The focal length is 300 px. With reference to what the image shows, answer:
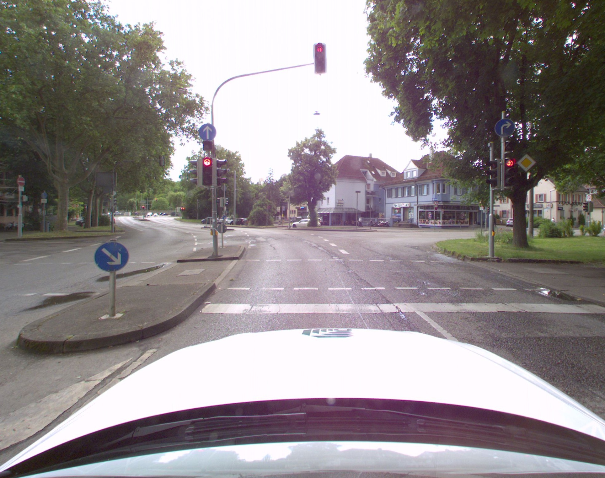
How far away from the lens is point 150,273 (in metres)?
8.81

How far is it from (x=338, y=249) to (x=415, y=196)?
122 feet

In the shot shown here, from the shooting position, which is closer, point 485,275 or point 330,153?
point 485,275

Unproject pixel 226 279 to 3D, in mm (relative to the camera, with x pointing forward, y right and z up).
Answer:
(7268, -1733, -905)

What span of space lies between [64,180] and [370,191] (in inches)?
1862

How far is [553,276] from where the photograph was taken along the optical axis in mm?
7368

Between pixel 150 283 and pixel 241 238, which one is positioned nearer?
pixel 150 283

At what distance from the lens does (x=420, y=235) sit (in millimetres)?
26363

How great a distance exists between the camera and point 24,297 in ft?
21.4

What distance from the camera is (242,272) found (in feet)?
27.1

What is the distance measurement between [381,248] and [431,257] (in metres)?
3.29

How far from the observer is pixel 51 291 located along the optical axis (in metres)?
6.89

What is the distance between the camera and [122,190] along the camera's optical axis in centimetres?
5921

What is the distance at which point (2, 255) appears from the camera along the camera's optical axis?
45.7ft

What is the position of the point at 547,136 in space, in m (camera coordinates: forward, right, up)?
(10.99, 9.60, 3.97)

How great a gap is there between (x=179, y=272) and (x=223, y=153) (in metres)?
68.5

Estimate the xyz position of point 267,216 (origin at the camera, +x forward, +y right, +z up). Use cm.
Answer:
(4101, -452, 303)

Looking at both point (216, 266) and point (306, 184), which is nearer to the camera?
point (216, 266)

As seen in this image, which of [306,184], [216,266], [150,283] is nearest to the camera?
[150,283]

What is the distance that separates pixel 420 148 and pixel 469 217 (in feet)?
103

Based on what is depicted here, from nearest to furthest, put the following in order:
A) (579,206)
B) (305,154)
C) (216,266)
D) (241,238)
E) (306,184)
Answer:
1. (216,266)
2. (241,238)
3. (305,154)
4. (306,184)
5. (579,206)

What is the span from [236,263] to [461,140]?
43.5 feet

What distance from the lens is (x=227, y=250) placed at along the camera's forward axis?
41.2 feet
